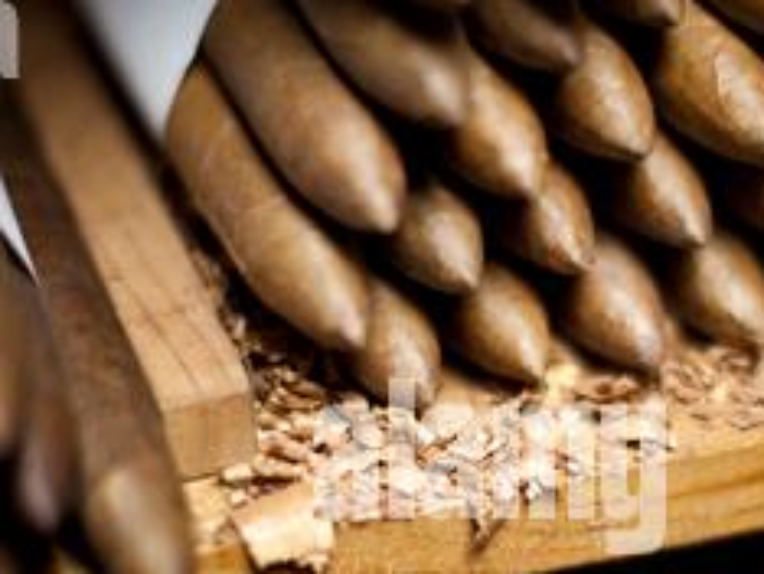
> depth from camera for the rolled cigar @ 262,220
That's 0.520 m.
